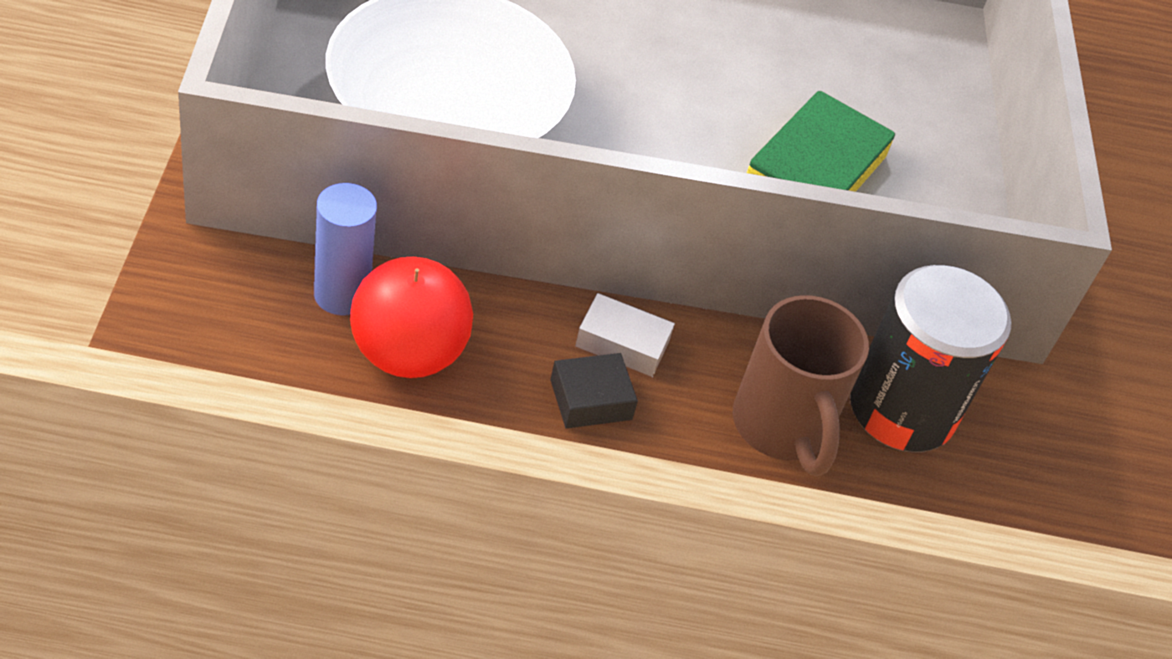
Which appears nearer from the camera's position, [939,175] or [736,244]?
[736,244]

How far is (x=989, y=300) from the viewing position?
3.268 feet

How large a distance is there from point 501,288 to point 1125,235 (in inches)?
19.19

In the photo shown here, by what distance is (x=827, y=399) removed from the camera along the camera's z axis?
969 millimetres

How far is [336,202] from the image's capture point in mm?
996

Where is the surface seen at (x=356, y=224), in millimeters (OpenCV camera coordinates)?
(-142, -65, 987)

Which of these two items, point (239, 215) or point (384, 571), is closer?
point (384, 571)

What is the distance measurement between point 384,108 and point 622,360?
0.284 meters

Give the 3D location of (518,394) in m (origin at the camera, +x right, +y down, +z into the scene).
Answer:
(-0.044, 0.042, 1.032)

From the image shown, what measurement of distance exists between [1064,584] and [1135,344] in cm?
56.4

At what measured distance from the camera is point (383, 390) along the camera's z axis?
101.8cm

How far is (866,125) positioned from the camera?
47.52 inches

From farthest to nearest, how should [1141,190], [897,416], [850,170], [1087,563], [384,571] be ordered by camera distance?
[1141,190] > [850,170] > [897,416] > [384,571] > [1087,563]

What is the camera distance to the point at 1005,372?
110.9 centimetres

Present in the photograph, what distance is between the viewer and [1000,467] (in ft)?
3.461

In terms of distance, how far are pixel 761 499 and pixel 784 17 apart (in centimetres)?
76.6

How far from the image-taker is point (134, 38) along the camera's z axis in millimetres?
2282

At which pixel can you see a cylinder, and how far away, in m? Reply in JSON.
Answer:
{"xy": [343, 245], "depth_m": 0.998}
